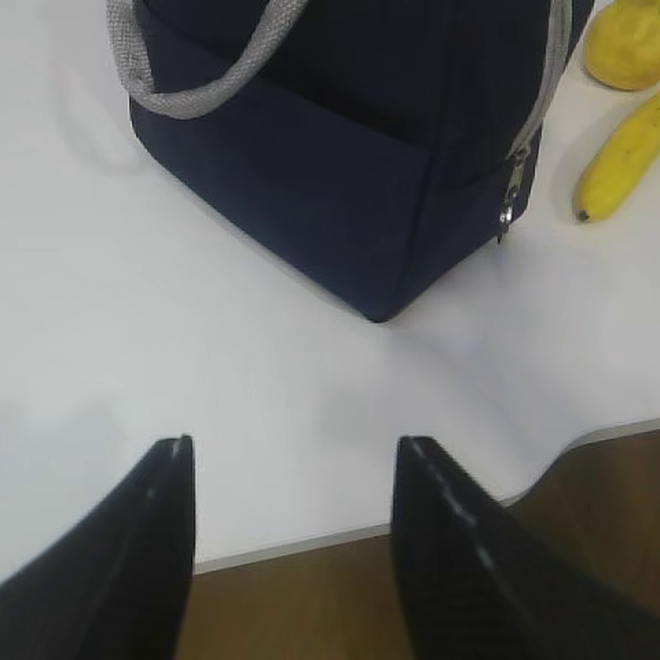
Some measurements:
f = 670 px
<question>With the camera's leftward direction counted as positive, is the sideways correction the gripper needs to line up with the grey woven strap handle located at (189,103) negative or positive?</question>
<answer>positive</answer>
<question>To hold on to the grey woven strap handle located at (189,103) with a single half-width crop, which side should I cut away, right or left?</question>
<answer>right</answer>
